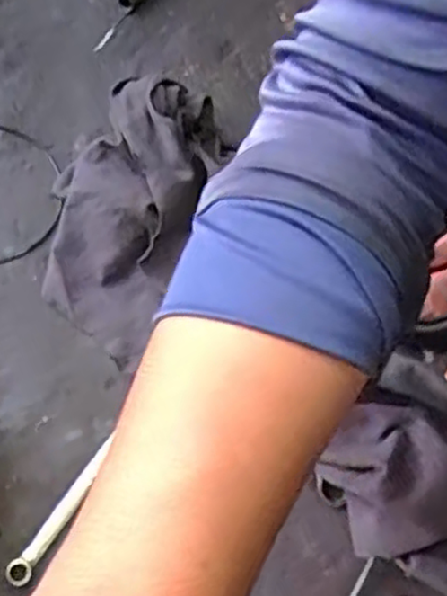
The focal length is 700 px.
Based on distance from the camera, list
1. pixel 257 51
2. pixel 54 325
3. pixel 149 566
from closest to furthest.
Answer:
pixel 149 566 → pixel 54 325 → pixel 257 51

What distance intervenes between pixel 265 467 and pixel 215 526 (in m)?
0.025

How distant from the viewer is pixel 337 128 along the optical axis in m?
0.249

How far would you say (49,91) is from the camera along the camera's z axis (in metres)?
0.540

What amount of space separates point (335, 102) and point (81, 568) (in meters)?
0.174

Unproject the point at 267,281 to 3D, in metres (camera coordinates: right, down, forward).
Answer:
(0.014, -0.005, 0.231)

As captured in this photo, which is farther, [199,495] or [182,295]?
[182,295]

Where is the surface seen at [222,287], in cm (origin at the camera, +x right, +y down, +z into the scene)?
(-0.1, -0.3, 23.4)

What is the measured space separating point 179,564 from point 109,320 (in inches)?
12.12

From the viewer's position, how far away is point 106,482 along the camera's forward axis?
0.208m

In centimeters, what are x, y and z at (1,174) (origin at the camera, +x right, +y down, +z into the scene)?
(-16.5, -9.1, 51.4)

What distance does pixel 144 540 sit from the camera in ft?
0.620

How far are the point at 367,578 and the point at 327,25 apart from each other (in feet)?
1.093

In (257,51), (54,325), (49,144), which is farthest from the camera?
(257,51)

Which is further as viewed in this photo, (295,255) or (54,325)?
(54,325)

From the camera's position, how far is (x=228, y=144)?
1.683ft

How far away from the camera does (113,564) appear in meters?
0.187

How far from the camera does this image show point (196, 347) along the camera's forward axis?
0.742 ft

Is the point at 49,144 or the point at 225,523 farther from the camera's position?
the point at 49,144

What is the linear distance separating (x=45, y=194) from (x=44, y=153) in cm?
3.6

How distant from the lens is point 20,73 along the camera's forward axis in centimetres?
53.9

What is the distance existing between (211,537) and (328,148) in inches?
5.32

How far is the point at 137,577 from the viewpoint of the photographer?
0.184 m
